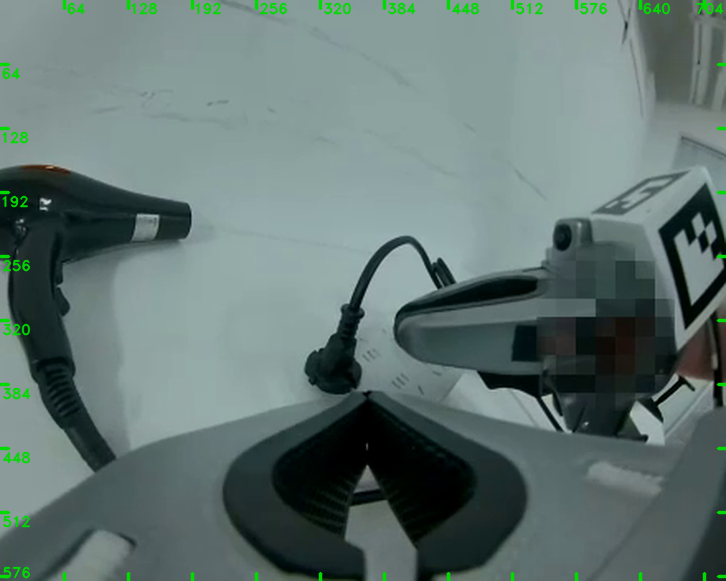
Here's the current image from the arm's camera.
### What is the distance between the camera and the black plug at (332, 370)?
137 mm

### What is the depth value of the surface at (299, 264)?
330 mm

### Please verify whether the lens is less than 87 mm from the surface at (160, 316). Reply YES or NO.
NO

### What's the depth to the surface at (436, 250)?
579 mm

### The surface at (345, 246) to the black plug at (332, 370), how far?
344 mm

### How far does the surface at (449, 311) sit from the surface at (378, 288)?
231 mm

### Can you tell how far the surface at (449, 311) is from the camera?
127 mm

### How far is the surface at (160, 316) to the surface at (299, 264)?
186 mm

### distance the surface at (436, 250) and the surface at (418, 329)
492 mm

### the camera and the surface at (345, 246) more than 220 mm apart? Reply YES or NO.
YES

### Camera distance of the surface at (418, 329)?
125 mm

